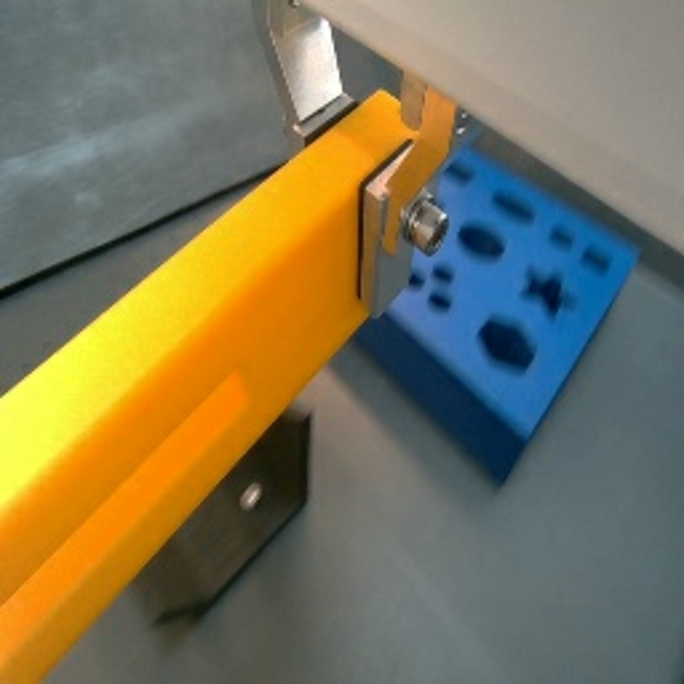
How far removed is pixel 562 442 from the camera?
326 mm

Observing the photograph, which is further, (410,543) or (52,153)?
(52,153)

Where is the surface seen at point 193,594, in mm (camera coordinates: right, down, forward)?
(-79, 107, 233)

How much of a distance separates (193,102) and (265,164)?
93 mm

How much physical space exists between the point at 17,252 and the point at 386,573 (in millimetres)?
372

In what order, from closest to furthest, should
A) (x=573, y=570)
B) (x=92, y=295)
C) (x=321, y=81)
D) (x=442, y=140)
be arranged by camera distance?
(x=442, y=140)
(x=321, y=81)
(x=573, y=570)
(x=92, y=295)

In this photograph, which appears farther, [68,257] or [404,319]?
[68,257]

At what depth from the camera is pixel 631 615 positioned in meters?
0.26

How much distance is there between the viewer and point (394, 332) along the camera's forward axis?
0.32 metres

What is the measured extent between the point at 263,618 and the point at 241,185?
363 mm

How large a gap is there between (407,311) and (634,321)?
25.9cm

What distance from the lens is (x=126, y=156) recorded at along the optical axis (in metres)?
0.42

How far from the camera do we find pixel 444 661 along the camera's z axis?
23.8 cm

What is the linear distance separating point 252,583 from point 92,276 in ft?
0.90

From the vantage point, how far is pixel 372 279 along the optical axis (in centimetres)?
14.4

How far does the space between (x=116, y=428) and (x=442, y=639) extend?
0.22 metres

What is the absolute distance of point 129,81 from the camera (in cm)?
42.7

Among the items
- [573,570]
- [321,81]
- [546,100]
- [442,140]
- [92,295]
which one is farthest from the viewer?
[92,295]

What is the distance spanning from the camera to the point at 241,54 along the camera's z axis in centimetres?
49.6

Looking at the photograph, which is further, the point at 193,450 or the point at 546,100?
the point at 193,450

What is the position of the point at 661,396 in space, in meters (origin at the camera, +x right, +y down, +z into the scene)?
(0.284, 0.036, 0.359)

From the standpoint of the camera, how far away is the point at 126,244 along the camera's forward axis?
41.7cm

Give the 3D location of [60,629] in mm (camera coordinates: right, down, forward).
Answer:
(-76, 59, 114)
